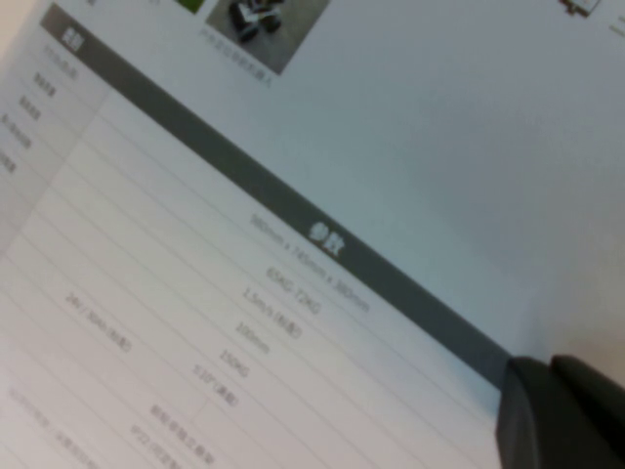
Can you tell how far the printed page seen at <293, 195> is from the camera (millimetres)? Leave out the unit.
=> 138
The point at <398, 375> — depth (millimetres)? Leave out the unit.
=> 132
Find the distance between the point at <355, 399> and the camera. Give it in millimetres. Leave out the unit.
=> 134
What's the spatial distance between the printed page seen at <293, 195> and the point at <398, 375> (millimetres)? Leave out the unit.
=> 47
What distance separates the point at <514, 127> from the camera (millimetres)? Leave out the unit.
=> 130
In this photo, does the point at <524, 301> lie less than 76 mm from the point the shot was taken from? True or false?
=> false
